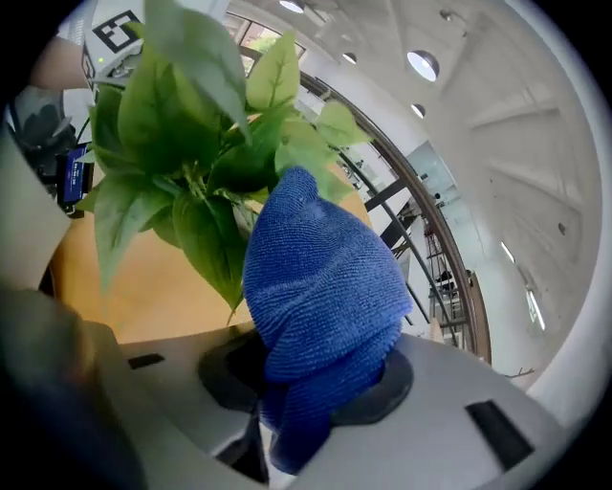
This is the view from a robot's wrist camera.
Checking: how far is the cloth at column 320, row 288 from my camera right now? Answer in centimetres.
6.5 cm
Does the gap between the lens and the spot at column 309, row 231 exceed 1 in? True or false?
true
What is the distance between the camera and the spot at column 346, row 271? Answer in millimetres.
67 mm
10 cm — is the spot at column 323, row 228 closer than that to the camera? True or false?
true
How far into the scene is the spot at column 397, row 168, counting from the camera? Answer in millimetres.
610 mm
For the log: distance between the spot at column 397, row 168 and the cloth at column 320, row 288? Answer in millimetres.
816 mm
